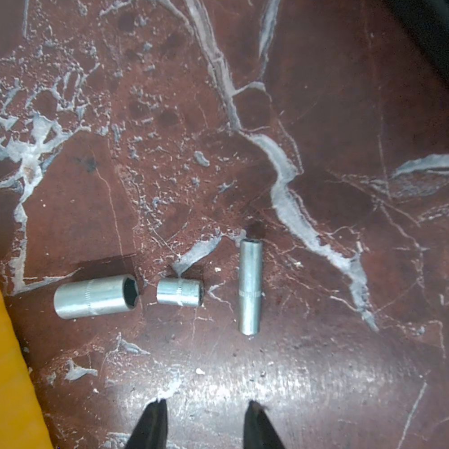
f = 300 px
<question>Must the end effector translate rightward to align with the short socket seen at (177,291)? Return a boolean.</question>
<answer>false</answer>
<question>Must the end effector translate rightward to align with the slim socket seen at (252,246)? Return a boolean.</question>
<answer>true</answer>
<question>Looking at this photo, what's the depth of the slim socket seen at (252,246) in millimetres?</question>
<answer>156 millimeters</answer>
